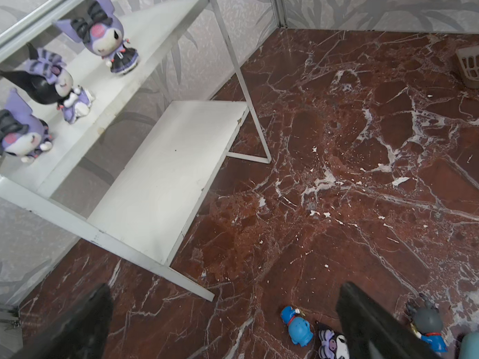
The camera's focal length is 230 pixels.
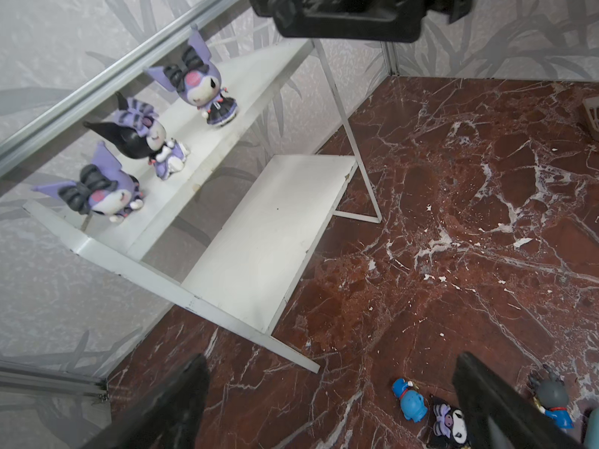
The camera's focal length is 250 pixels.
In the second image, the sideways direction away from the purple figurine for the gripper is right.
